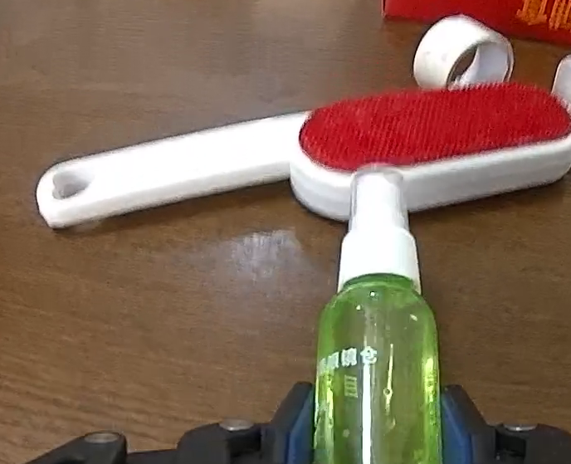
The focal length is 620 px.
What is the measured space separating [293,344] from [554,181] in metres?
0.137

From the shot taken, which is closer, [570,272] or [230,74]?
[570,272]

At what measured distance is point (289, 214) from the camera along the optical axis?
0.247m

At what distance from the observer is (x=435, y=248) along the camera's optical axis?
0.231 metres

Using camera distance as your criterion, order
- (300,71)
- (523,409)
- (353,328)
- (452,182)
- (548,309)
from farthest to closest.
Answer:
(300,71), (452,182), (548,309), (523,409), (353,328)

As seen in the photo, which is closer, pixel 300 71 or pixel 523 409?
pixel 523 409

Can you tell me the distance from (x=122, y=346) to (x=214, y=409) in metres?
0.041

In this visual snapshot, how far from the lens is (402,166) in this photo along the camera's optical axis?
22.7 cm

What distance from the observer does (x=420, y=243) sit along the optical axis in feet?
0.765

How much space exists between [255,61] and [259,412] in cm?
21.9

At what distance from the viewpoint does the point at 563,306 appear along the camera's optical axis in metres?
0.208

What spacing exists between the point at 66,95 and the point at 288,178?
15.0cm

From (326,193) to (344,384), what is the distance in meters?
0.107

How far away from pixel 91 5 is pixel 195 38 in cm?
11.3

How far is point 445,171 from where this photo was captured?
9.01 inches

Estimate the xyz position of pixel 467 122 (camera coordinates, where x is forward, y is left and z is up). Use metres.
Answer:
(0.243, -0.073, 0.045)

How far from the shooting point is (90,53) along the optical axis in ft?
1.186

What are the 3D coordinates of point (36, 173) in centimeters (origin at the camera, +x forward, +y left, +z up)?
(27.5, 11.8, 2.7)

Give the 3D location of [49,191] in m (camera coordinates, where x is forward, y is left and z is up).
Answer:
(0.237, 0.095, 0.016)

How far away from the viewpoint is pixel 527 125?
0.242 m

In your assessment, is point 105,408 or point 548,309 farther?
point 548,309

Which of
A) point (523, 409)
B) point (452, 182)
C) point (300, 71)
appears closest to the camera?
point (523, 409)

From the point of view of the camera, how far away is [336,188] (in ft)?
0.749
